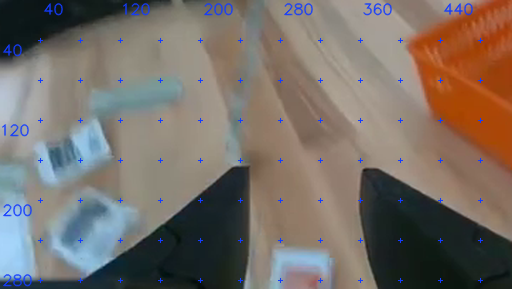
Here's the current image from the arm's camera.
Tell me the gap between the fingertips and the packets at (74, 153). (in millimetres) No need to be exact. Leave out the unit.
307
